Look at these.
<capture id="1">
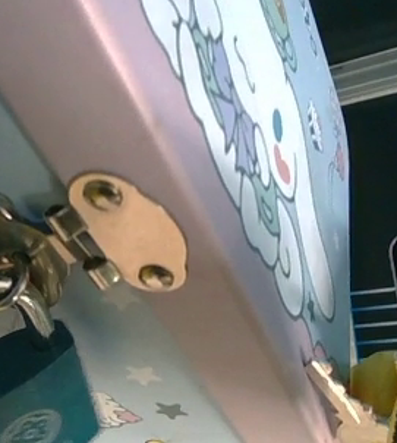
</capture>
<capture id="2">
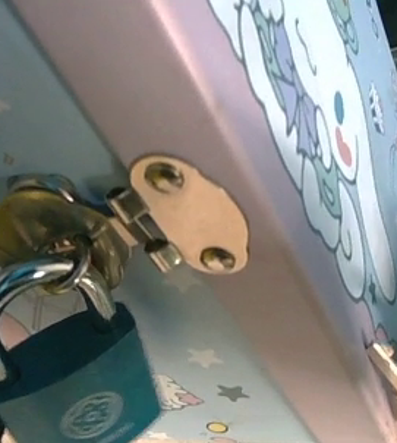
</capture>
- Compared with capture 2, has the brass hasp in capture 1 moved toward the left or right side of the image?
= left
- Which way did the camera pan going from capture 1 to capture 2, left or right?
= left
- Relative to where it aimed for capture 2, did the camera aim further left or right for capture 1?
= right
